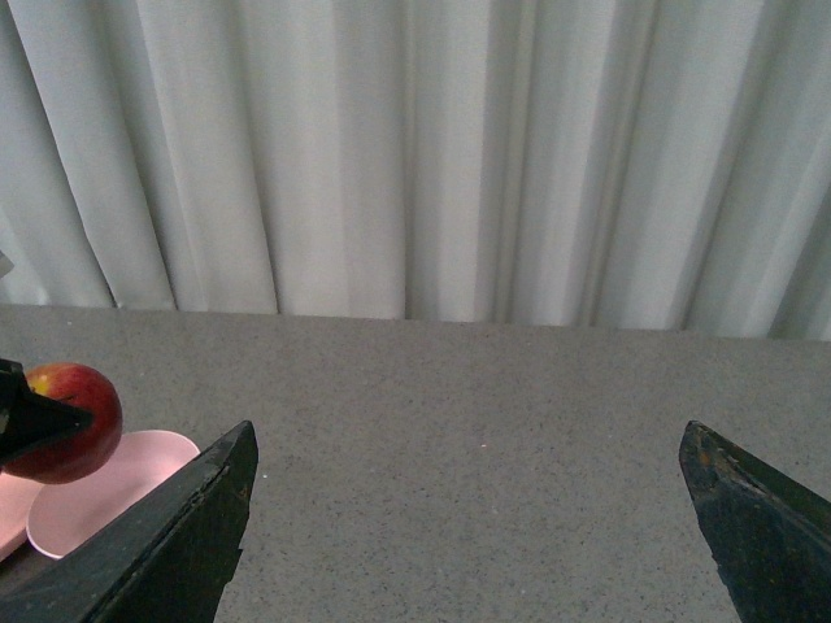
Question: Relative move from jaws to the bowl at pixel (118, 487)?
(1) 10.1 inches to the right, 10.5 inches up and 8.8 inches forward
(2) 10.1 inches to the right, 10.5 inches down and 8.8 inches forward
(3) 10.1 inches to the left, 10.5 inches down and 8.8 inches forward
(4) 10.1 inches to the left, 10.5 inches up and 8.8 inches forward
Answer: (3)

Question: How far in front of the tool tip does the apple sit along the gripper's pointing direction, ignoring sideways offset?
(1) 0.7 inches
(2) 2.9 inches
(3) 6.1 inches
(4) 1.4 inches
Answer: (3)

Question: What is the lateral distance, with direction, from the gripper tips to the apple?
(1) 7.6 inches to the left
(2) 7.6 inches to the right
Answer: (1)

